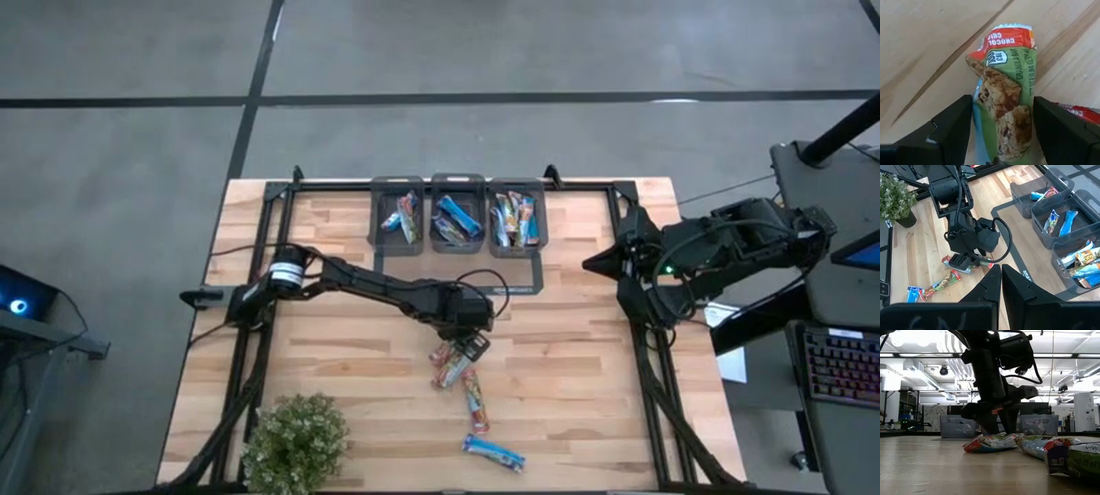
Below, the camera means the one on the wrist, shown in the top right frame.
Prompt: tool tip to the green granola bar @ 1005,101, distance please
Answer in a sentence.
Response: From the fingertips, the distance to the green granola bar @ 1005,101 comes to 0.019 m.

